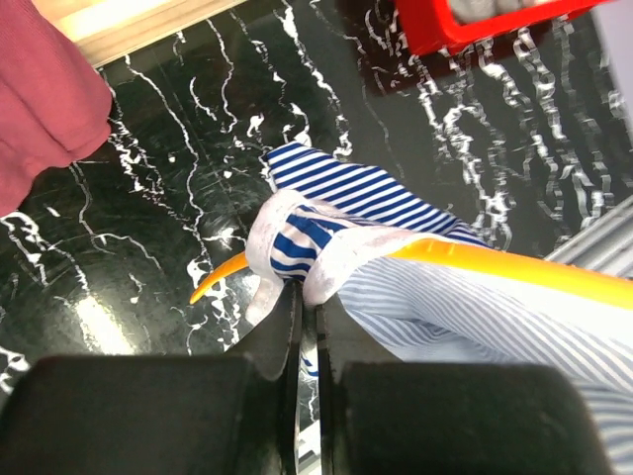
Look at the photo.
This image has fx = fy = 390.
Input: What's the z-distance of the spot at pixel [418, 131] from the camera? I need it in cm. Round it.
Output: About 41 cm
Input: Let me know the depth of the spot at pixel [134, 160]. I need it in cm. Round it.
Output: About 33 cm
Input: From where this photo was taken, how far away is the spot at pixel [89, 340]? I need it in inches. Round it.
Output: About 13 in
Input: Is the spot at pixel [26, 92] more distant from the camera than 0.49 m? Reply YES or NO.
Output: NO
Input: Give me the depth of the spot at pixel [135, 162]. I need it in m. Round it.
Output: About 0.33 m
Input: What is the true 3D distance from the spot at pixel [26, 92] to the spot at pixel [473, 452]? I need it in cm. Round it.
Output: About 32 cm
